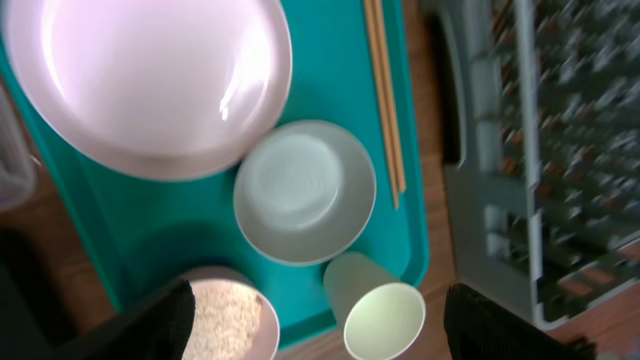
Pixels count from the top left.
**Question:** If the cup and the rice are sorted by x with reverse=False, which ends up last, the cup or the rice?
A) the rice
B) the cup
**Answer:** B

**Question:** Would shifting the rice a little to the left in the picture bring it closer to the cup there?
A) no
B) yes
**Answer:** A

